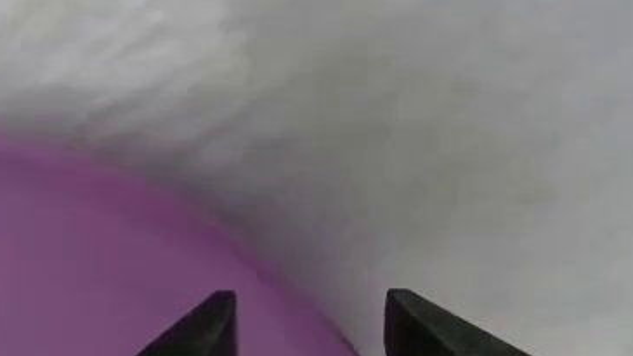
<question>For this image, determine the depth of the surface at (399, 235).
Options: 21.9 cm | 14.3 cm | 51.8 cm | 33.7 cm</question>
<answer>14.3 cm</answer>
<question>Could you estimate how far the surface at (19, 61) is from the camera?
Options: 12.6 cm | 19.9 cm</question>
<answer>12.6 cm</answer>
<question>Under 20 cm from the camera, the surface at (302, 276)?
Options: Yes | No</question>
<answer>Yes</answer>
<question>How far is the surface at (352, 275) from where the picture was taken?
Options: 8.7 cm | 14.5 cm</question>
<answer>14.5 cm</answer>
<question>Looking at this photo, what's the depth of the surface at (439, 134)?
Options: 7.9 cm | 13.6 cm</question>
<answer>13.6 cm</answer>
